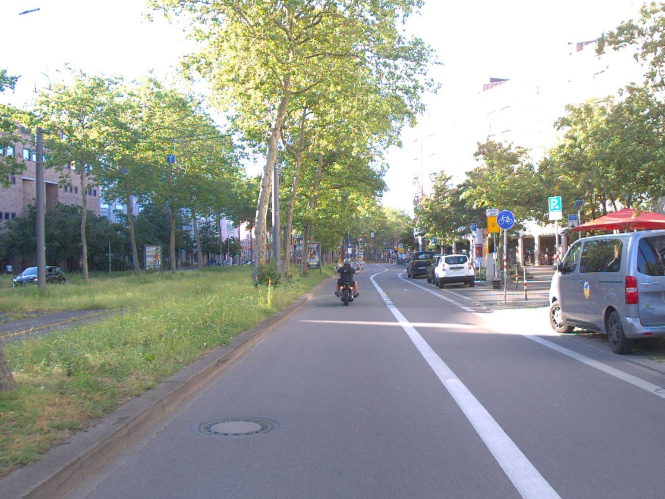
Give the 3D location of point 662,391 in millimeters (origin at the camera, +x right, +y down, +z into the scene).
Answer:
(3848, 1576, 7932)

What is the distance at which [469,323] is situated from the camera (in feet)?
56.3

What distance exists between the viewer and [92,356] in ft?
29.3

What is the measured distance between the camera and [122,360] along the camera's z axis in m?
8.66

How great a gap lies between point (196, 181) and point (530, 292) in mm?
40423

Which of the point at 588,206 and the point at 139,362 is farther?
the point at 588,206

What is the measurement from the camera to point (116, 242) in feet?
260

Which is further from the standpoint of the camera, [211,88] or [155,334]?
[211,88]

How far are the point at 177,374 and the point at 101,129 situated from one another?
3924 cm

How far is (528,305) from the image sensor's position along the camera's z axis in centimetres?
2151

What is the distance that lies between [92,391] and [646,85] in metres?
20.4

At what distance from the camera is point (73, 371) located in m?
7.97

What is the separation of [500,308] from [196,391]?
15.2 meters

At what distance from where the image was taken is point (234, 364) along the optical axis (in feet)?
34.6

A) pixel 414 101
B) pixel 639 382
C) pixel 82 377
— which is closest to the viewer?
pixel 82 377

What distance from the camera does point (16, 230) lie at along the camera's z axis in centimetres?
7325

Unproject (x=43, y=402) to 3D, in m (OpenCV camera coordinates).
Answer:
(-2.58, 1.30, 6.39)

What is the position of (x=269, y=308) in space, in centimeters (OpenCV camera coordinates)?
(-164, 146, 1821)

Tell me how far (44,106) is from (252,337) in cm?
3280

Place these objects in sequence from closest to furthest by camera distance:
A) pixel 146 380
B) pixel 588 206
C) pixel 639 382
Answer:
pixel 146 380
pixel 639 382
pixel 588 206

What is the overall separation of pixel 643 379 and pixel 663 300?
205cm

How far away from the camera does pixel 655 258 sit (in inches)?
389

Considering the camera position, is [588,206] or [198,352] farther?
[588,206]
